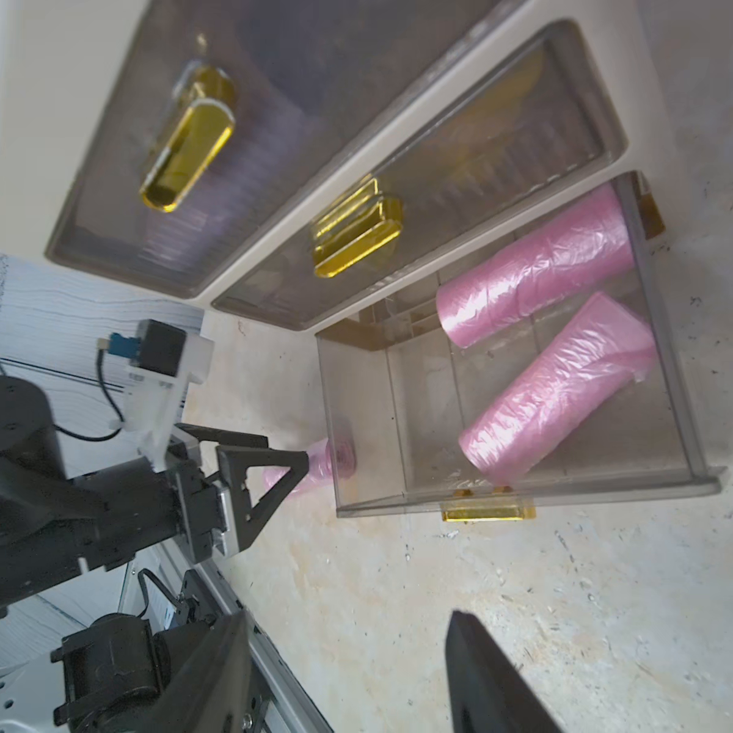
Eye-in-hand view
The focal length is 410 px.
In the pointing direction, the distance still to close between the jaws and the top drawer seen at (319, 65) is 7.0 cm.
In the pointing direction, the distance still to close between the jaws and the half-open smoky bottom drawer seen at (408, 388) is 21.8 cm.
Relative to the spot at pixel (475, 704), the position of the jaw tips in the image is higher.
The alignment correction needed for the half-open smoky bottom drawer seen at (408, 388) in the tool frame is 4.2 cm right and 5.2 cm down.
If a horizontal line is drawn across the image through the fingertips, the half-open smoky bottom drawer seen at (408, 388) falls above it.
